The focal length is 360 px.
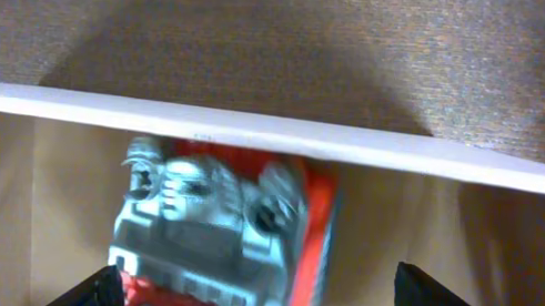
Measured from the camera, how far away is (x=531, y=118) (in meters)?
0.153

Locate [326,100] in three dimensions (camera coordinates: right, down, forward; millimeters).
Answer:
(23, -23, 157)

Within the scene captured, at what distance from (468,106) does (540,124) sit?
0.029 meters

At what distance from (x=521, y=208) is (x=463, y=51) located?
7.1cm

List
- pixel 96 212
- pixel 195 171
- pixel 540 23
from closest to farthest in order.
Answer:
pixel 195 171, pixel 540 23, pixel 96 212

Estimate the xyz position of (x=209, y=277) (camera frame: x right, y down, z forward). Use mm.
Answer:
(-19, 38, 107)

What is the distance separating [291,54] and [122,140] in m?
0.086

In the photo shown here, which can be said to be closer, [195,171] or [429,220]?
[195,171]

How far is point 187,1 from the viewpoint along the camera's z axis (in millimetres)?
156

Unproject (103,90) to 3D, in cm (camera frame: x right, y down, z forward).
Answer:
(-7.9, -2.9, 16.3)

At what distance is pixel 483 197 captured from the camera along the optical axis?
15.7 centimetres

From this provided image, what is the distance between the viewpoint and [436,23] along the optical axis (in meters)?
0.151

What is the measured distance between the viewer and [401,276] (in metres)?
0.093

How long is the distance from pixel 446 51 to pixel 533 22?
0.033 meters

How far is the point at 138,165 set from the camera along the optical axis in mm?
110

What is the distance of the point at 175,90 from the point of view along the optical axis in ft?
0.528

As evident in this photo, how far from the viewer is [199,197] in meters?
0.109

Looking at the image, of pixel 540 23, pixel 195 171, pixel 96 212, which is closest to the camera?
pixel 195 171

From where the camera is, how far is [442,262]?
162mm

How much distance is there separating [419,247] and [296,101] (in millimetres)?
84

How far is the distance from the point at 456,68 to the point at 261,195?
10.2 centimetres

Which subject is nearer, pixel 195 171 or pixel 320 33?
pixel 195 171
